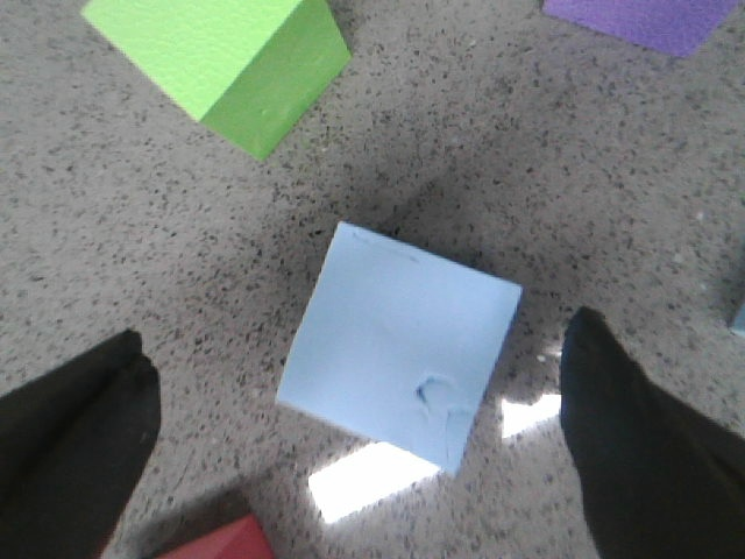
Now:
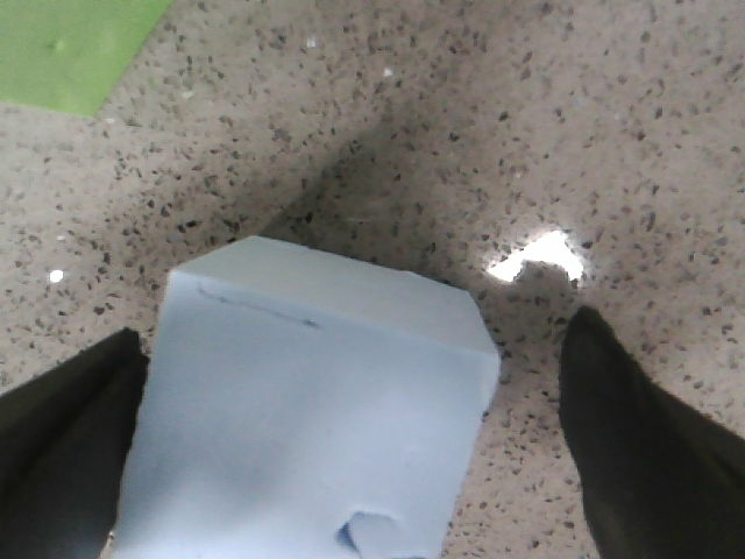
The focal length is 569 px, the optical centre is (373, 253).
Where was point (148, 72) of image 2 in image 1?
[301, 135]
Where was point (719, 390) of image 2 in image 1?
[682, 363]
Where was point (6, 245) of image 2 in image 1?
[193, 241]
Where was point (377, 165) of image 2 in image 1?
[445, 198]
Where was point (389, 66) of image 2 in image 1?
[455, 136]
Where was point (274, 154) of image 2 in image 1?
[376, 188]
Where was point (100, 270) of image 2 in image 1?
[254, 261]
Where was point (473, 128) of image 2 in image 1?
[509, 177]
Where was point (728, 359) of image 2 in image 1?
[687, 340]
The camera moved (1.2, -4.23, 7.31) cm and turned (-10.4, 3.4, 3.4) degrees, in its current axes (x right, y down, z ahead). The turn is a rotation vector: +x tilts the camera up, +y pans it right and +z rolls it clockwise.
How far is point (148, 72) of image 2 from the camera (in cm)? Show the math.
Match in image 1: (301, 135)
Lens distortion: small
Corrected for the turn = (301, 135) rotated by (10.4, -3.4, -3.4) degrees = (251, 26)
Disparity in x = 251 − 148 = 103 px
Pixels from centre = 251 − 373 = -122 px
Depth = (focal length × move right − pixels from centre × move ahead) ÷ disparity = (569 × 1.2 − (-122) × 7.31) ÷ 103 = (682.8 − (-891.82)) ÷ 103 = 1574.62 ÷ 103 = 15.3 cm
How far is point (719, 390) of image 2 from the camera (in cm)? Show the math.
Match in image 1: (682, 363)
Lens distortion: small
Corrected for the turn = (682, 363) rotated by (10.4, -3.4, -3.4) degrees = (638, 240)
Disparity in y = 240 − 390 = -150 px
Pixels from centre = 240 − 253 = -13 px
Depth = (focal length × move down − pixels from centre × move ahead) ÷ disparity = (569 × (-4.23) − (-13) × 7.31) ÷ (-150) = (-2406.87 − (-95.03)) ÷ (-150) = -2311.84 ÷ (-150) = 15.4 cm
